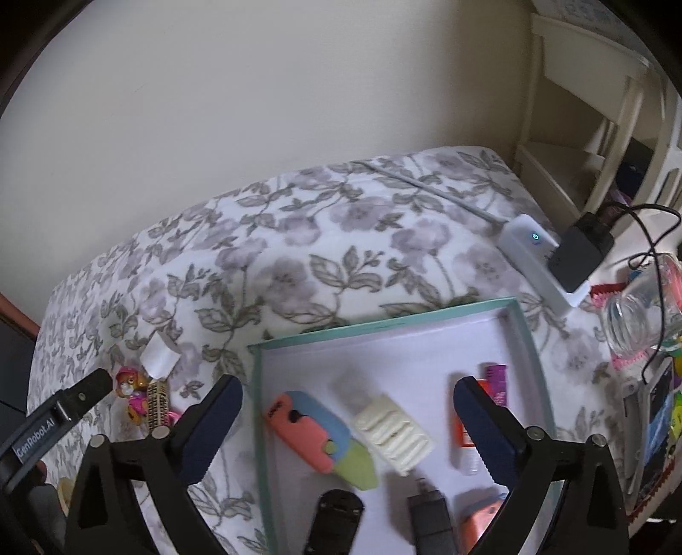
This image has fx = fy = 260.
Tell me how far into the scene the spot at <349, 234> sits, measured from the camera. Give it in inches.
I'd estimate 11.4 in.

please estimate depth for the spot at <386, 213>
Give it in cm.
29.0 cm from the camera.

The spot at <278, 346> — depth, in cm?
It's about 21.6 cm away.

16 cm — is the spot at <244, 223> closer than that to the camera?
no

